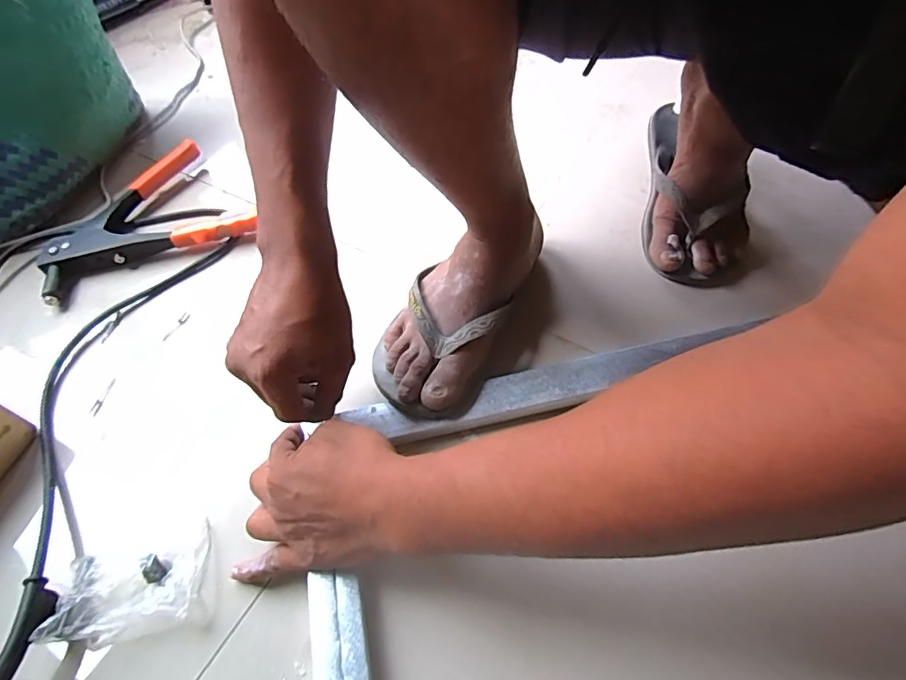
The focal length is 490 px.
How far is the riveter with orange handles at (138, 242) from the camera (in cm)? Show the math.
Endpoints: (39, 268), (199, 149)
Actual size ≈ 23.8 cm
Apparent size = √((199 − 39)² + (268 − 149)²) = 199 px
Depth = focal length × actual size ÷ apparent size = 490 × 23.8 ÷ 199 = 58.6 cm
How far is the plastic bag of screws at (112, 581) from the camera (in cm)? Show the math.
Endpoints: (31, 637), (216, 592)
Actual size ≈ 13.2 cm
Apparent size = √((216 − 31)² + (637 − 592)²) = 190 px
Depth = focal length × actual size ÷ apparent size = 490 × 13.2 ÷ 190 = 34.0 cm
